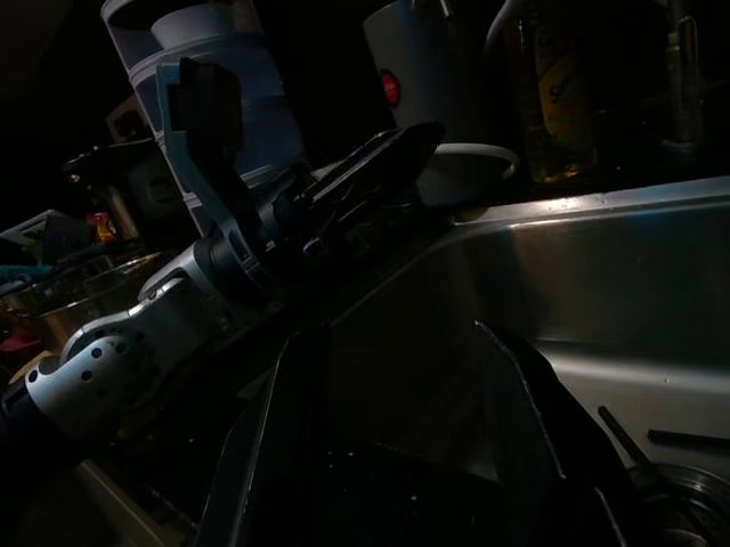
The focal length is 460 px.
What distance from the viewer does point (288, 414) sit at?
0.075m

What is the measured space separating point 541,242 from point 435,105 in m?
0.196

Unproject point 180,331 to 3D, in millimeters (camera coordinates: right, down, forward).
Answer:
(-99, 38, 245)

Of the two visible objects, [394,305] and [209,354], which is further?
[394,305]

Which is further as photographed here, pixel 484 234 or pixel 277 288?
pixel 484 234

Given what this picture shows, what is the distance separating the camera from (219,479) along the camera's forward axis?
0.221 ft

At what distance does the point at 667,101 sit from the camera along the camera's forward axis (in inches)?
19.18

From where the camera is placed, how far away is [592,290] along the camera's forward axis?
49.0 cm

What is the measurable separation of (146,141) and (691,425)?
102.2cm

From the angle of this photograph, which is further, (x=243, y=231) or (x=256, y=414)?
(x=243, y=231)

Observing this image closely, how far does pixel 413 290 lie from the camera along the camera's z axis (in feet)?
1.711

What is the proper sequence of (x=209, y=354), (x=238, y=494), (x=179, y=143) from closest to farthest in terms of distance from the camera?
(x=238, y=494)
(x=179, y=143)
(x=209, y=354)

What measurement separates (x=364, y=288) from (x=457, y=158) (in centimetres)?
19.8

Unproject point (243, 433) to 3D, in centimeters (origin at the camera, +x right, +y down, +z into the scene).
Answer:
(-2.0, 2.8, 7.4)

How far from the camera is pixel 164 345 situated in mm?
247

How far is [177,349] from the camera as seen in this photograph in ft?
0.816

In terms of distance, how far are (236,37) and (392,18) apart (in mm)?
322

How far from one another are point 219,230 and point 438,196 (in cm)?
38.9

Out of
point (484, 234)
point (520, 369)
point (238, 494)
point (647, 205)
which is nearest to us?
point (238, 494)

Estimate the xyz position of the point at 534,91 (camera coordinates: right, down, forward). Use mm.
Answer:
(175, -175, 482)

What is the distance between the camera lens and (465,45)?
0.518m

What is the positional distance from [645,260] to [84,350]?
469 mm

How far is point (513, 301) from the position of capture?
21.52 inches
